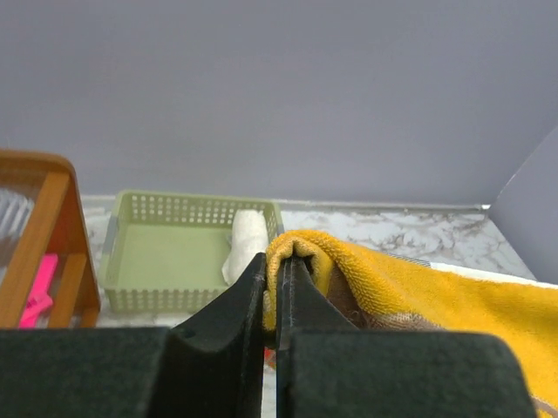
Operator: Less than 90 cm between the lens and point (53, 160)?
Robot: yes
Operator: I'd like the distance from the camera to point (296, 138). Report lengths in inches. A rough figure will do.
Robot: 30 in
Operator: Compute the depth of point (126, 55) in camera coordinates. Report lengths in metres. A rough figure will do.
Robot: 0.59 m
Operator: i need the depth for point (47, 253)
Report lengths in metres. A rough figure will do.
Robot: 0.47 m
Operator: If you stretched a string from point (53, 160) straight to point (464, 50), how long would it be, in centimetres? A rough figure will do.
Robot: 70 cm
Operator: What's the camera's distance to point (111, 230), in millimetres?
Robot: 623 mm
